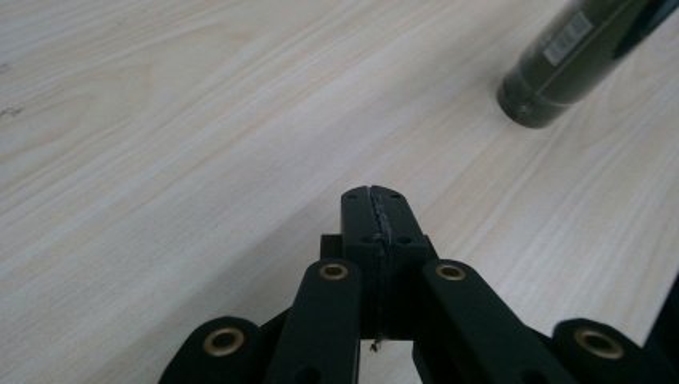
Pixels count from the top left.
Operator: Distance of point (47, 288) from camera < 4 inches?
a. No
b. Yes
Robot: a. No
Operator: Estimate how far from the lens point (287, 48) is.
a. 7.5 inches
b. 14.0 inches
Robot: a. 7.5 inches
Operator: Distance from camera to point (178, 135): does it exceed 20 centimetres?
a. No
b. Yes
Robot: a. No
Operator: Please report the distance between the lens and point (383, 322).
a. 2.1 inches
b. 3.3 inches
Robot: b. 3.3 inches
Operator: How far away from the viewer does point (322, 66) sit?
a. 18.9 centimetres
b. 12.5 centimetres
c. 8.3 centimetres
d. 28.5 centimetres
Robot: a. 18.9 centimetres
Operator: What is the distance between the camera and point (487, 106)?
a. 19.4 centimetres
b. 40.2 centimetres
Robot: a. 19.4 centimetres
